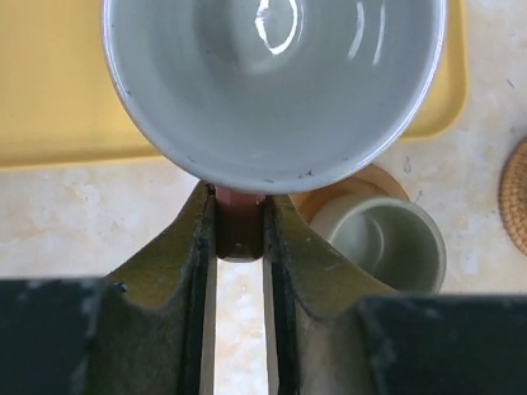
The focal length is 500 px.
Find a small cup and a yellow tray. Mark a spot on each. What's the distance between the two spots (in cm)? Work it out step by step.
Small cup: pixel (387, 235), depth ≈ 28.8 cm
Yellow tray: pixel (23, 95), depth ≈ 27.3 cm
Gap in the image plane ≈ 22.1 cm
Depth gap = 28.8 − 27.3 = 1.5 cm
Total distance = √(gap in the image plane² + depth gap²) = √(22.1² + 1.5²) = 22.2 cm
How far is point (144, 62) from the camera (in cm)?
10.4
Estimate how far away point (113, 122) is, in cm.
28.1
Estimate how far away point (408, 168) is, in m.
0.313
